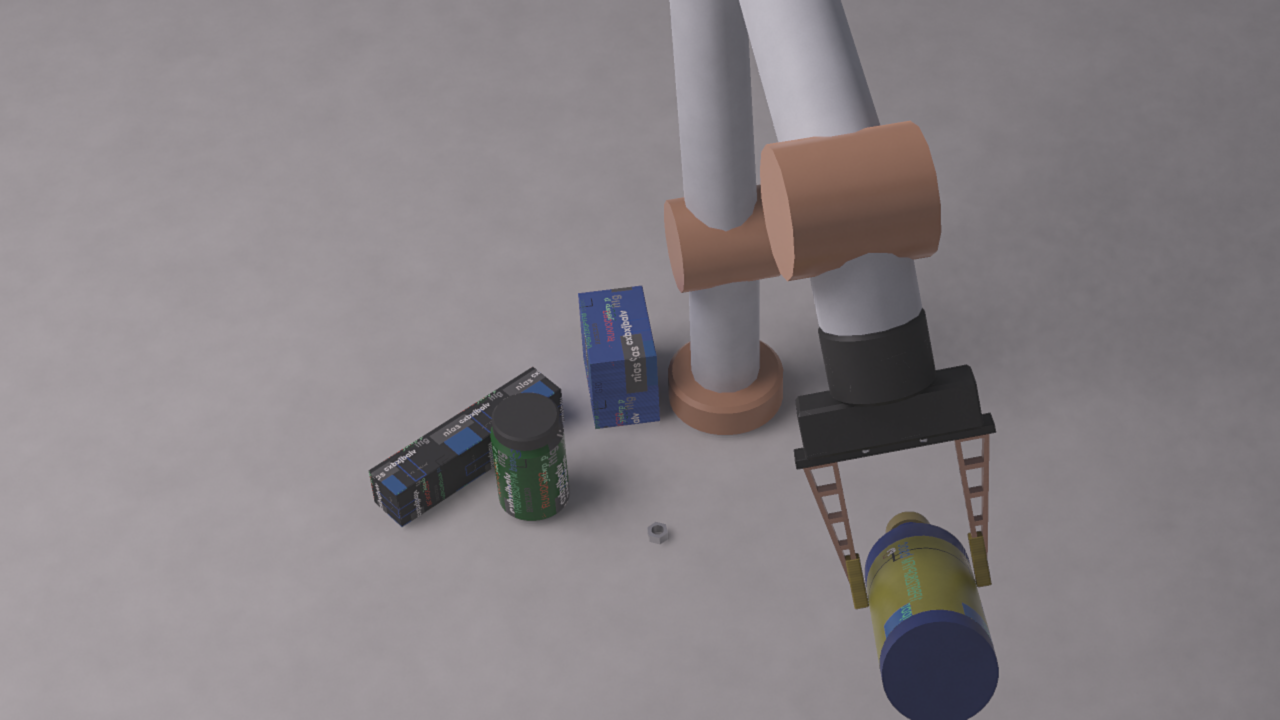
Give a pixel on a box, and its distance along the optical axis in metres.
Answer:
(448,454), 1.802 metres

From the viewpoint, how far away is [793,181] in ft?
3.808

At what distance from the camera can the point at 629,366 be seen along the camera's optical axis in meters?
1.825

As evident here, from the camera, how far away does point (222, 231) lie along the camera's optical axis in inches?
82.12

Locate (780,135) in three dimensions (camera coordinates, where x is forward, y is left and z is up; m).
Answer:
(1.223, -0.081, 0.129)

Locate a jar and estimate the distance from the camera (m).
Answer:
[529, 456], 1.739 m

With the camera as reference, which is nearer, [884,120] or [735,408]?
[735,408]

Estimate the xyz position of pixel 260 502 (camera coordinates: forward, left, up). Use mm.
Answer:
(1828, 326, -123)

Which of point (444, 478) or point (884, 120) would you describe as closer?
point (444, 478)

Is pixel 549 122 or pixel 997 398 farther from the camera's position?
pixel 549 122

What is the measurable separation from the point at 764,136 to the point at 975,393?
972mm

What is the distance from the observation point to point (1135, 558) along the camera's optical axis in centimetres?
174.5

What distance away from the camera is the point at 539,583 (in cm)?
175.2

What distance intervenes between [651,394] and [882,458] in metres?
0.207

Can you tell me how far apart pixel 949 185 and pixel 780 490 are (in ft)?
1.433

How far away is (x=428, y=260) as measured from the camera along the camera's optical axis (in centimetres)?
204.3

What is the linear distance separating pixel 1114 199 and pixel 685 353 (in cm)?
48.1

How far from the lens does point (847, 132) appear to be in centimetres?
119.1

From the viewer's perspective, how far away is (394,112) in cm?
221.0
